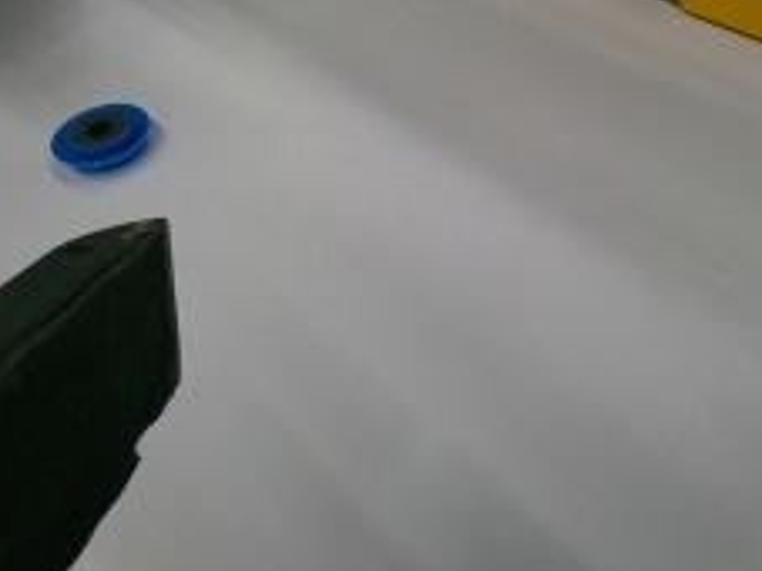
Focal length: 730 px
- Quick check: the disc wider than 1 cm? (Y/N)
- Y
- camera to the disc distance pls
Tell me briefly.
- Estimated at 21.9 cm.
